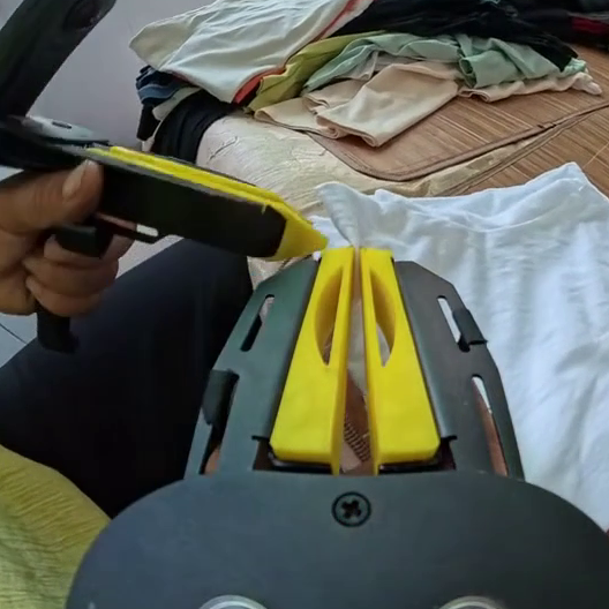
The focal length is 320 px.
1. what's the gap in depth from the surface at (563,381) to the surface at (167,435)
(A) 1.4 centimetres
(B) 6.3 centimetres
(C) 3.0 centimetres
B
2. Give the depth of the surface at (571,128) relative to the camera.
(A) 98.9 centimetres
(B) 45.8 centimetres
B
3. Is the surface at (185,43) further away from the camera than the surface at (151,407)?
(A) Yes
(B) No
A
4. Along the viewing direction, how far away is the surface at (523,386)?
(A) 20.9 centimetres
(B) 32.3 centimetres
A
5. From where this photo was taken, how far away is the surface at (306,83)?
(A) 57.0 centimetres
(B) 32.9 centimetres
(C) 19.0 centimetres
A
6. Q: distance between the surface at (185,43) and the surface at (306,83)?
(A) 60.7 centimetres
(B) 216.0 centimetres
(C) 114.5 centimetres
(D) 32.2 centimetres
D
